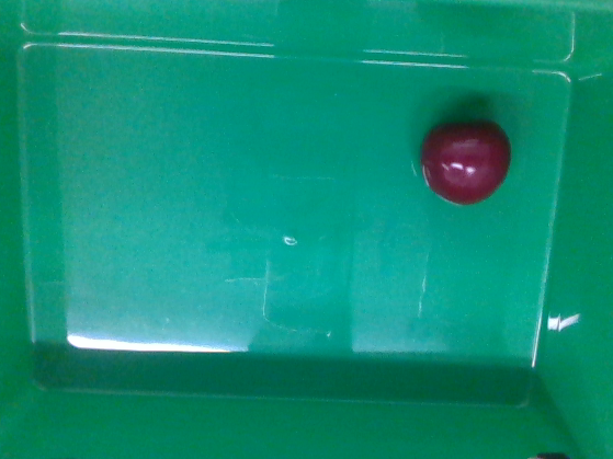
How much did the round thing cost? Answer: Can't tell price from a photo
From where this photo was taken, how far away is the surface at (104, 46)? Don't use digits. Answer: Forty centimetres
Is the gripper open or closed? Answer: Can't tell, the jaws aren't clearly in view
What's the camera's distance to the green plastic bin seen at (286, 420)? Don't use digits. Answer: Forty-three centimetres
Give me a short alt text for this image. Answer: Shiny dark red round object in a green bin
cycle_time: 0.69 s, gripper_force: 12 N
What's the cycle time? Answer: The cycle time is 0.69 s.
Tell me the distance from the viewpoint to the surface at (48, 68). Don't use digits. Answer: Forty-one centimetres
